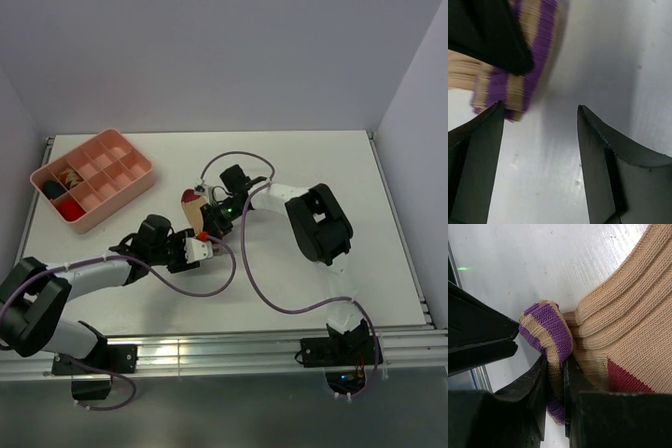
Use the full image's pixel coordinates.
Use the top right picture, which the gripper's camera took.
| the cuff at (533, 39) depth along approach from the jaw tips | 1.5 in |
